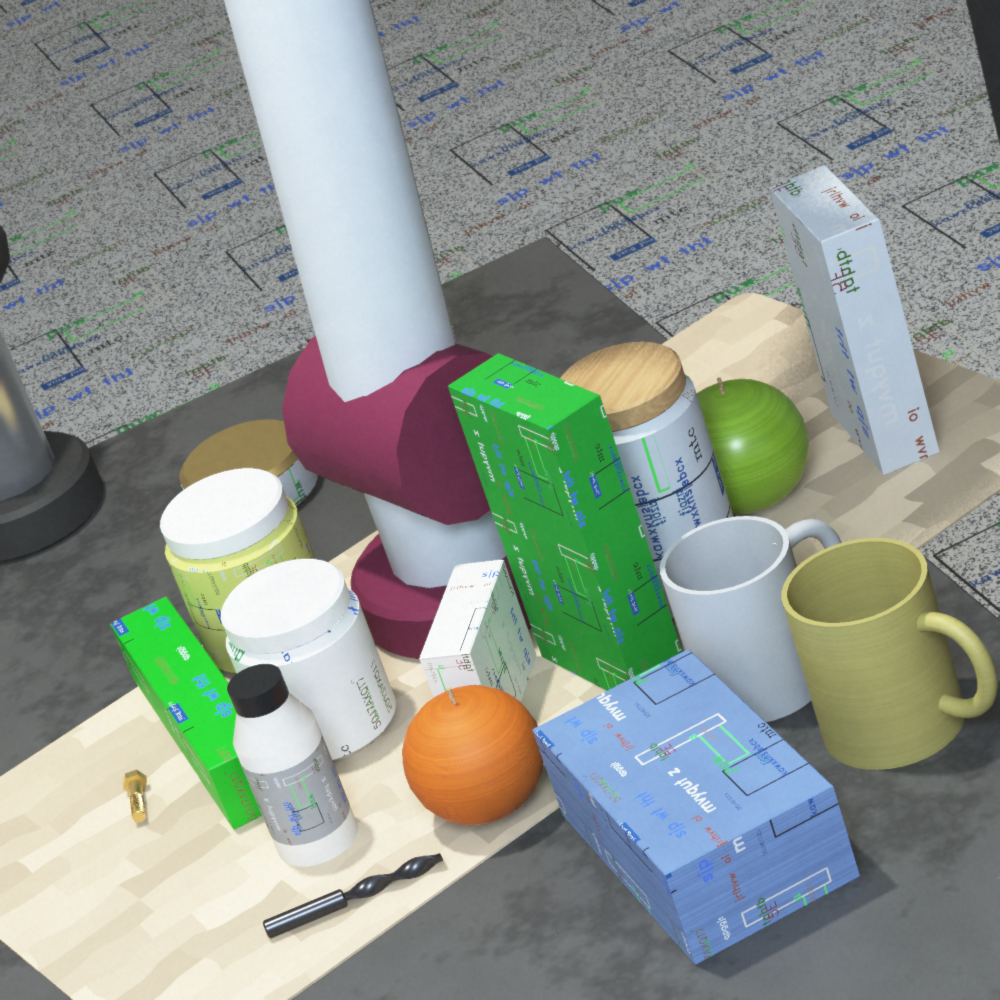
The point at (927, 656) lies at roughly 1.64 metres from the camera.
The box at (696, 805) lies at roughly 1.59 metres from the camera.
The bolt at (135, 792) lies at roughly 1.83 metres from the camera.
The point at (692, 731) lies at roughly 1.64 metres from the camera.
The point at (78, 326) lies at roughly 3.80 metres from the camera.
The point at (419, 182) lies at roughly 3.86 metres from the camera.
